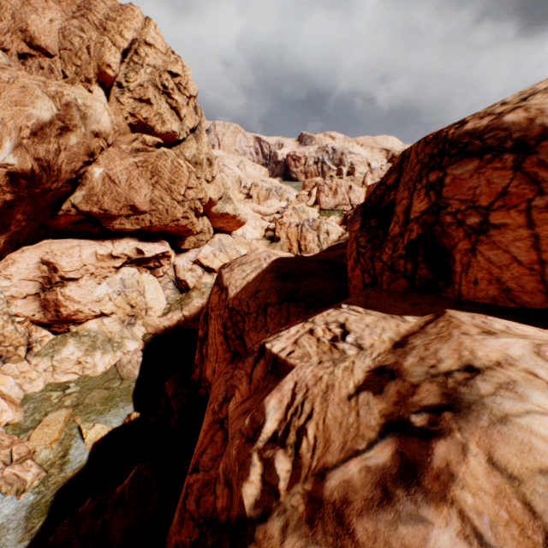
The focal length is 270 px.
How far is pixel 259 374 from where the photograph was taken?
7.98 metres

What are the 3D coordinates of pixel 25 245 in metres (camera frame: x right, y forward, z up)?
(-23.70, 26.11, 2.73)

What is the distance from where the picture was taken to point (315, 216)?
56.2 metres

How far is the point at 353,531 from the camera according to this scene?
3348 millimetres

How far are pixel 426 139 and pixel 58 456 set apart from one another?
27.9 metres

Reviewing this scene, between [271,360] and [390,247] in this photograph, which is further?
[390,247]

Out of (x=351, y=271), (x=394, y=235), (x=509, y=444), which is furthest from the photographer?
(x=351, y=271)

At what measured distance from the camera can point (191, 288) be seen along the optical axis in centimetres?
3688

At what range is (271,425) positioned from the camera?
549 centimetres

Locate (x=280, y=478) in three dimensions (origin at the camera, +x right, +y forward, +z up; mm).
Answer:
(105, 4492, -3348)

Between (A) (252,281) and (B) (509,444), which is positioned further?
(A) (252,281)

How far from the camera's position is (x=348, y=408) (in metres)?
5.12

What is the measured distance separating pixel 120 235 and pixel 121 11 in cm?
2291

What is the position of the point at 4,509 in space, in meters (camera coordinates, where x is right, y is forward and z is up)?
(-15.39, 15.66, -13.44)

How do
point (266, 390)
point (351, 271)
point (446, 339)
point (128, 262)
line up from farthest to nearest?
point (128, 262)
point (351, 271)
point (266, 390)
point (446, 339)

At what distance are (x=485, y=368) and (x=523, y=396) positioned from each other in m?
0.66

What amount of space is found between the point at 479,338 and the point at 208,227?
38.1 m

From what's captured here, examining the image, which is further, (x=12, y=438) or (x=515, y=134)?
(x=12, y=438)

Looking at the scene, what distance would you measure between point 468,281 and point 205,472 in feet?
42.1

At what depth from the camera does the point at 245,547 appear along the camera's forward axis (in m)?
3.84

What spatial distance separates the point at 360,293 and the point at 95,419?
23.0 m

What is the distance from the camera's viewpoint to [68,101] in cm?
2200

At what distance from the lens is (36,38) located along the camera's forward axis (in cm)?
2502
